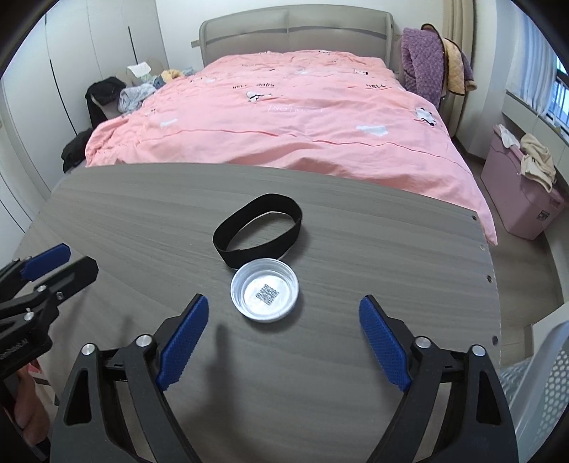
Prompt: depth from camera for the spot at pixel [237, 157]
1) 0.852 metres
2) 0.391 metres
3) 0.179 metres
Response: 2)

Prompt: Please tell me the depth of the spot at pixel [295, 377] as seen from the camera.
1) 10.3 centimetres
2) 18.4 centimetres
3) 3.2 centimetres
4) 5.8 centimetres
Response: 1)

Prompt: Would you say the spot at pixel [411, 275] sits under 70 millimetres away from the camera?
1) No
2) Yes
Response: 1)

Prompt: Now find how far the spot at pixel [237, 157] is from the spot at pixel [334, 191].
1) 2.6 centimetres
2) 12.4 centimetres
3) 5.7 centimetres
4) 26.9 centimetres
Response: 4)

